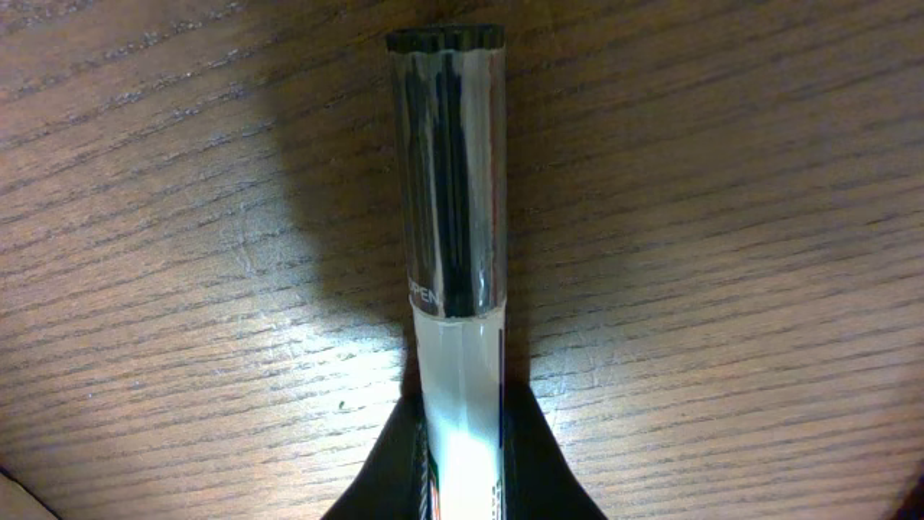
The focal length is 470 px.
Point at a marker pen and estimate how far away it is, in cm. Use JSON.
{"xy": [448, 57], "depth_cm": 5.4}
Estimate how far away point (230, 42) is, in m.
0.07
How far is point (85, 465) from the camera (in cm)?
11.0
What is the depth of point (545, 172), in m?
0.07
